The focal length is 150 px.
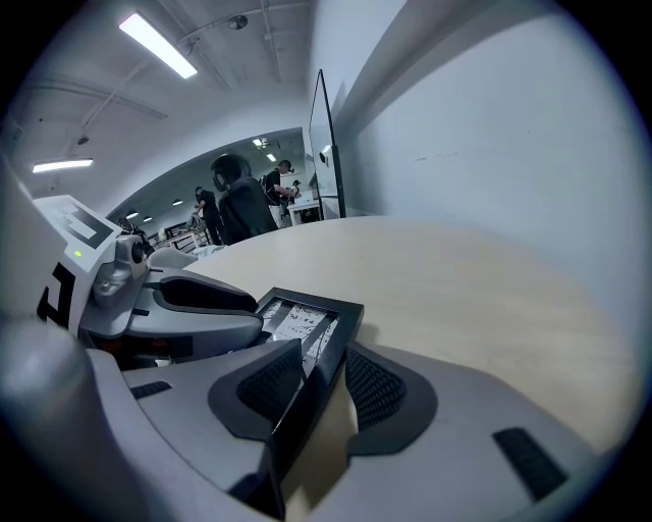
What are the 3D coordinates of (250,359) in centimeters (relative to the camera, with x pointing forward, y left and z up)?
(7.0, 3.9, -5.2)

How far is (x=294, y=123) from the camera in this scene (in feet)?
7.183

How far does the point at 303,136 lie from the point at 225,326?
328.3cm

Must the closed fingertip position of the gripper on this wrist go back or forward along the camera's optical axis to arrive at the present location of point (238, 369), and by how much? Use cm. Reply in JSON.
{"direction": "back", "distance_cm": 4.9}

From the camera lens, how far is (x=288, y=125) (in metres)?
2.197

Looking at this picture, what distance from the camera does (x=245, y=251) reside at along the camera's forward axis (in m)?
0.514

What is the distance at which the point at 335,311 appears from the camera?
13.2cm

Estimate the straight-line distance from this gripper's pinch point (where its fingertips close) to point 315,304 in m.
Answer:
0.037

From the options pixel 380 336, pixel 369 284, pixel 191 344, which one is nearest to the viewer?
pixel 191 344

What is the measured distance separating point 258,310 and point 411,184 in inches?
33.30

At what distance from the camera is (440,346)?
0.110 meters

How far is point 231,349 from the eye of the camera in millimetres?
103

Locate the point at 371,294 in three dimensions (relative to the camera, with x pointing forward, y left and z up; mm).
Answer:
(200, -65, -42)

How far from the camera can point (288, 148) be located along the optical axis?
330.0 cm

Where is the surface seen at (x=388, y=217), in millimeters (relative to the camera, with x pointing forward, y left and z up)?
(621, -282, 195)

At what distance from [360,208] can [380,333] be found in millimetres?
1550

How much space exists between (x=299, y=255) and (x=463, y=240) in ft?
1.342

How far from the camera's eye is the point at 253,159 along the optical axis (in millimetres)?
3442

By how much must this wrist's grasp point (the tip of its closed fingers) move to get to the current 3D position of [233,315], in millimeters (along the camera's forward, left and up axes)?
(4, 66, 10)

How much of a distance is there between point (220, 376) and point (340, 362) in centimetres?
7.9

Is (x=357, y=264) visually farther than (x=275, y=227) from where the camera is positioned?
No

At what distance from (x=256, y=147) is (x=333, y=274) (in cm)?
465.5

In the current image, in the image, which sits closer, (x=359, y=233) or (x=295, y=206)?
(x=359, y=233)

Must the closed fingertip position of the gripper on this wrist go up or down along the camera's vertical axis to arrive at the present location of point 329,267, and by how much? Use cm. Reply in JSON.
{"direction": "up", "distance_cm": 4.4}

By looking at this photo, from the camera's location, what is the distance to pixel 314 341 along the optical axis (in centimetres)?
11.5

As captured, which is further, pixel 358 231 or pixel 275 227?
pixel 275 227

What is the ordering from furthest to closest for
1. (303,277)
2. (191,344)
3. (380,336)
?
1. (303,277)
2. (380,336)
3. (191,344)
